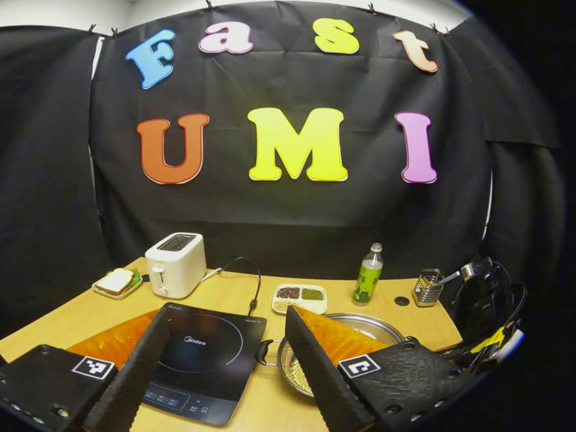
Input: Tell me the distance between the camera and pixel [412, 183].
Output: 782 mm
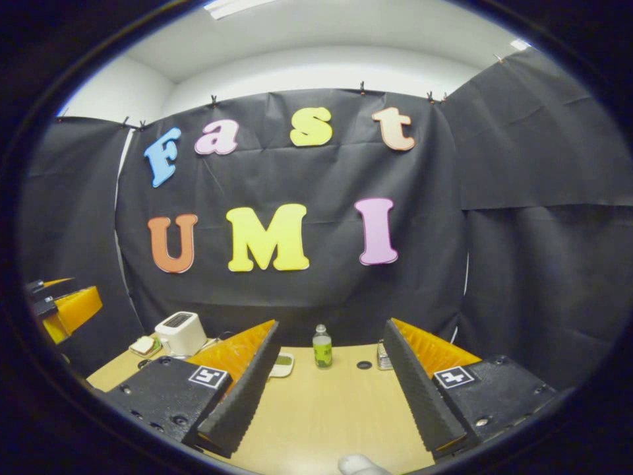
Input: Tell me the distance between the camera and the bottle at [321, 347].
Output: 589 mm
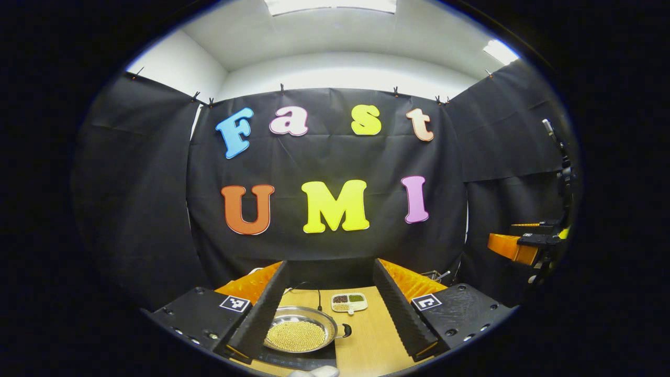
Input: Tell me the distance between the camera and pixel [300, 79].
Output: 912 mm
